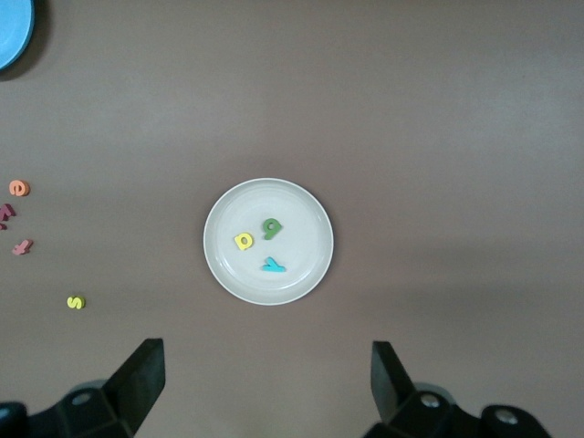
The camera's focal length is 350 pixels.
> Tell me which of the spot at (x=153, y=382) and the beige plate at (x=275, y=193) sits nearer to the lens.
the spot at (x=153, y=382)
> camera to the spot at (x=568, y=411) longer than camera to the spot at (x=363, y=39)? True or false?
true
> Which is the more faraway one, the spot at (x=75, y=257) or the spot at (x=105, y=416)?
the spot at (x=75, y=257)
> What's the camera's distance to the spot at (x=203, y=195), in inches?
21.9 inches
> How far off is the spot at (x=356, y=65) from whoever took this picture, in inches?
20.3 inches
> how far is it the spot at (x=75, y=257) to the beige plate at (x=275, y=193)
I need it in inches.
13.9 inches
